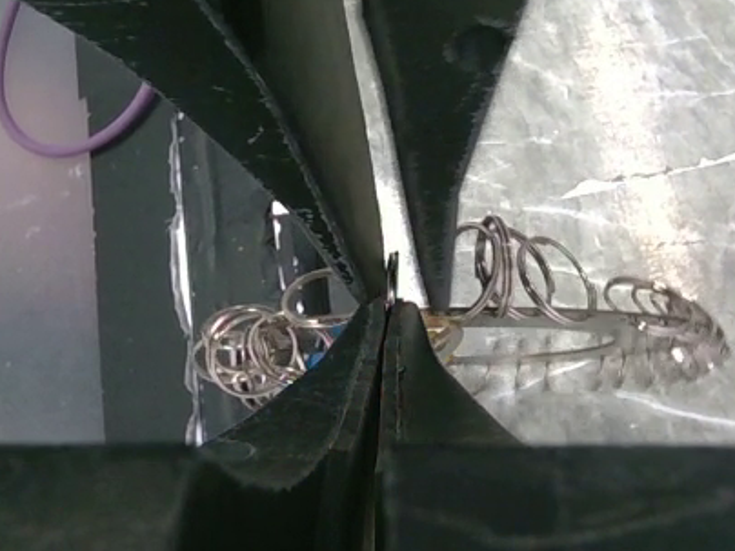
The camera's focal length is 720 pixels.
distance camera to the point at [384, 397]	0.096 metres
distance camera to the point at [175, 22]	0.078 metres
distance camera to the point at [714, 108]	0.333 metres
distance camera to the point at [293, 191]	0.117 metres
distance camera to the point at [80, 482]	0.035 metres
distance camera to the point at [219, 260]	0.390 metres
